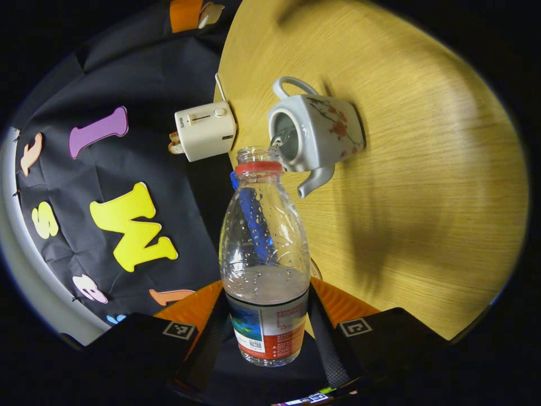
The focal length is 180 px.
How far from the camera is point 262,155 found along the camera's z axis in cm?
10.4

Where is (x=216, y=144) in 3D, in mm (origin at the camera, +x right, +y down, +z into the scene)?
(-138, -171, 417)

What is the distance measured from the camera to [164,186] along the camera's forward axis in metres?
0.54

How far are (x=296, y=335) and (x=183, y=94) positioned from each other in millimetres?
754

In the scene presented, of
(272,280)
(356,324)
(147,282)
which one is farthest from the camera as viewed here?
(147,282)

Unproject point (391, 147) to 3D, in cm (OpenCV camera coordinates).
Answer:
(9.1, -4.8, 10.5)

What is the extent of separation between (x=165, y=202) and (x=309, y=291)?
0.59m

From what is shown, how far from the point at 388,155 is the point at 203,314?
7.04 inches

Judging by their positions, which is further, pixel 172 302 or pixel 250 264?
pixel 172 302

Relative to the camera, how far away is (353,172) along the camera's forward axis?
15.4cm

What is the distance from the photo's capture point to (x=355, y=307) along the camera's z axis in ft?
0.27

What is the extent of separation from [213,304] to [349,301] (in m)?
0.09

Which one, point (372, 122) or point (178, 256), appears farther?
point (178, 256)

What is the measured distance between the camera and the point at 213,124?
379 mm

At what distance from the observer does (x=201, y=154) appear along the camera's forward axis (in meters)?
0.45

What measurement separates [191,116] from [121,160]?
342 millimetres

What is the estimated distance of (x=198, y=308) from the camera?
88 millimetres

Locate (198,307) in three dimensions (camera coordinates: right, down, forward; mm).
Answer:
(-46, 76, 89)

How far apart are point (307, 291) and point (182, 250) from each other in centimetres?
62.8

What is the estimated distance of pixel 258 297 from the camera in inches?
3.67

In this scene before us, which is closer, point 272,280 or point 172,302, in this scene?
point 272,280

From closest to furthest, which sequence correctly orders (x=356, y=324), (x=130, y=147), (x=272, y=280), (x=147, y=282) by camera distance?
(x=356, y=324) < (x=272, y=280) < (x=130, y=147) < (x=147, y=282)

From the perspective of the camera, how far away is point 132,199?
0.50m
